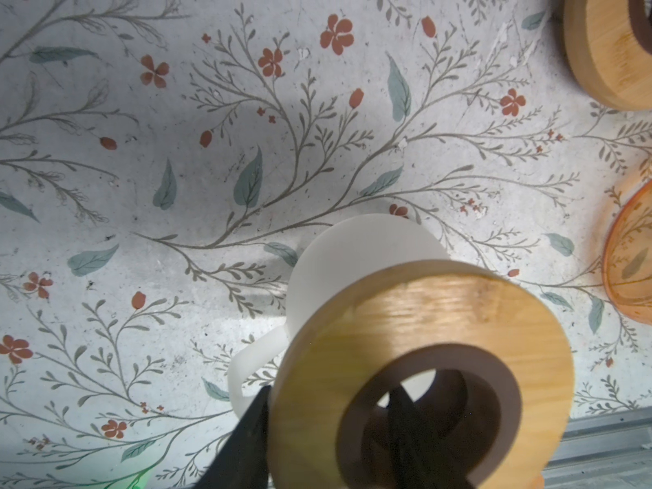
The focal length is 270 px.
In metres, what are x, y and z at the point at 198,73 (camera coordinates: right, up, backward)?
(-0.065, 0.081, -0.140)

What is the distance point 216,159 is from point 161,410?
16.6cm

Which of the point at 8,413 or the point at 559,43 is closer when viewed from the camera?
the point at 559,43

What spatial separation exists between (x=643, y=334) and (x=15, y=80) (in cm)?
42.7

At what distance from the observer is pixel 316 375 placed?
71 mm

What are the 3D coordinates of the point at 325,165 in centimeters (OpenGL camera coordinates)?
(0.0, 4.2, -15.7)

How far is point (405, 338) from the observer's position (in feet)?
0.23

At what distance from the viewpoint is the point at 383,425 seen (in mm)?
91

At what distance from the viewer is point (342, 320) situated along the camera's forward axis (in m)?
0.07

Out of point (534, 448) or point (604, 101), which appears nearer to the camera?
point (534, 448)

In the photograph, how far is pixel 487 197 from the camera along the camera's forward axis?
0.557ft

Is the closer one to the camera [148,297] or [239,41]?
[239,41]

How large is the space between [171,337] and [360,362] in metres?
0.15

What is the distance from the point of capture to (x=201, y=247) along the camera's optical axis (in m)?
0.16

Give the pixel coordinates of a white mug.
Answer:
(362, 250)

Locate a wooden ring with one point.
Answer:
[404, 322]

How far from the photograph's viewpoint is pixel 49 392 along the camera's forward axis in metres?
0.18

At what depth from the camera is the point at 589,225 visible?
18.1 cm

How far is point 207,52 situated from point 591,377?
34.1 centimetres
